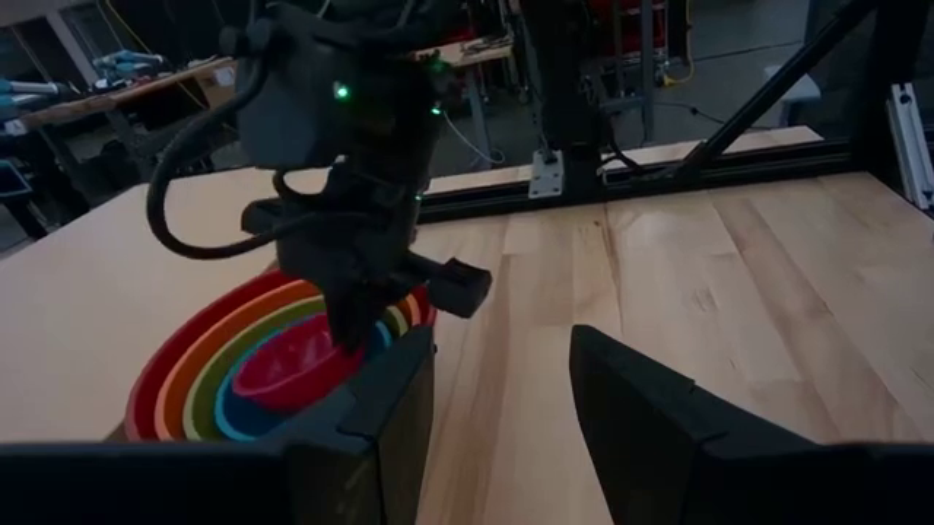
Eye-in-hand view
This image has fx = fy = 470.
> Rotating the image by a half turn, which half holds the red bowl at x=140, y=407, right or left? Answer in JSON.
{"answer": "right"}
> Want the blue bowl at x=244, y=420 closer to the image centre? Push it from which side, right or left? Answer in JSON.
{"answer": "left"}
